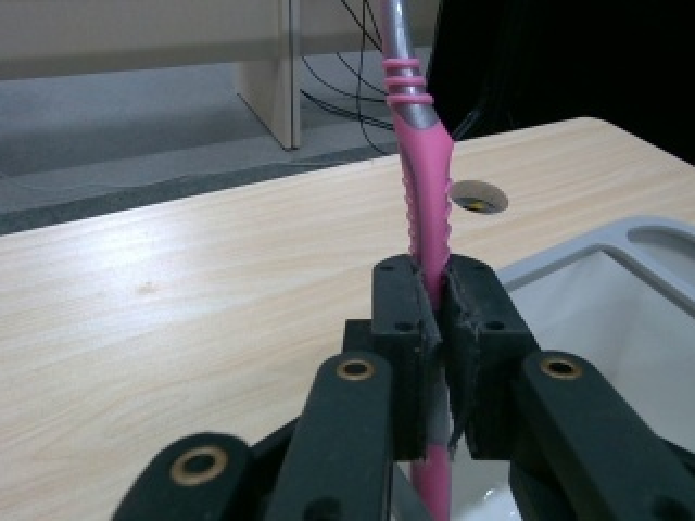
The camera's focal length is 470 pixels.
- Less than 9 cm from the camera: is that where the grey-white bin @ (691,315) is? True or false?
= False.
- camera to point (131,255) distance pls
Report lengths in cm. Round it. Just the number.
= 31
- Depth of point (370,205) from the viewer in cm? Round it. Just the number.
= 37
